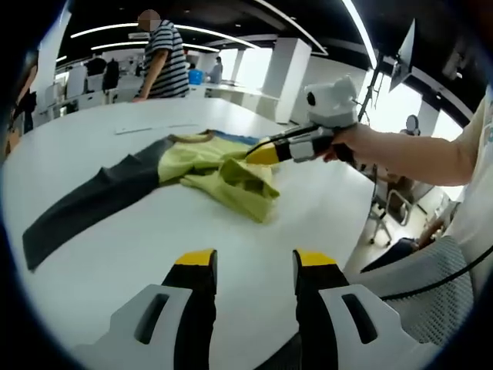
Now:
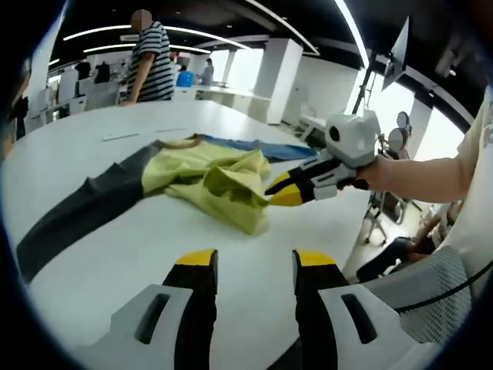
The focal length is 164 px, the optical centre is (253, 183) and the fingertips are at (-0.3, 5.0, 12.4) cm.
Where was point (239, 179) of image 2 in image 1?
[253, 170]
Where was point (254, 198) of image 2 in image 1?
[266, 189]
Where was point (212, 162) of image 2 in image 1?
[225, 155]
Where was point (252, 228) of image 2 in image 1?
[263, 216]
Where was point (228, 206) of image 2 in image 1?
[241, 196]
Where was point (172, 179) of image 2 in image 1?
[187, 169]
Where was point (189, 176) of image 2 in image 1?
[204, 168]
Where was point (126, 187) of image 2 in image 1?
[141, 177]
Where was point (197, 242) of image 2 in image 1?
[209, 230]
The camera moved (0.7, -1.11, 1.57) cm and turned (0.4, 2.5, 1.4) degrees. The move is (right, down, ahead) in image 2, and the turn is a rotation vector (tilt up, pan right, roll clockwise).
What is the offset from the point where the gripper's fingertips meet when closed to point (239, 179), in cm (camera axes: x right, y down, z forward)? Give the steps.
Same point in image 1: (253, 170)
Lens distortion: small
With the camera's turn undone = (253, 170) rotated by (-0.4, -2.5, -1.4) degrees = (246, 171)
Parallax in y = 171 - 179 = -8 px, too small to triangulate
Estimated depth ≈ 24.7 cm
Right of the camera = (x - centre x) * depth / focal length = (239 - 253) * 24.7 / 164 = -2.1 cm
Down from the camera = (y - centre y) * depth / focal length = (179 - 183) * 24.7 / 164 = -0.6 cm
Offset = (right, down, depth) - fingertips = (-2.1, -0.6, 24.7) - (-0.3, 5.0, 12.4) = (-1.8, -5.6, 12.3) cm
If I closed now, would that point be between the fingertips? no
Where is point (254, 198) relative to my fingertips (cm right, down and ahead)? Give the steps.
Same point in image 1: (266, 189)
Lens distortion: small
With the camera's turn undone = (266, 189) rotated by (-0.4, -2.5, -1.4) degrees = (259, 190)
Parallax in y = 190 - 198 = -8 px, too small to triangulate
Estimated depth ≈ 24.3 cm
Right of the camera = (x - centre x) * depth / focal length = (254 - 253) * 24.3 / 164 = 0.1 cm
Down from the camera = (y - centre y) * depth / focal length = (198 - 183) * 24.3 / 164 = 2.2 cm
Offset = (right, down, depth) - fingertips = (0.1, 2.2, 24.3) - (-0.3, 5.0, 12.4) = (0.4, -2.8, 11.9) cm
If I closed now, would that point be between the fingertips? no
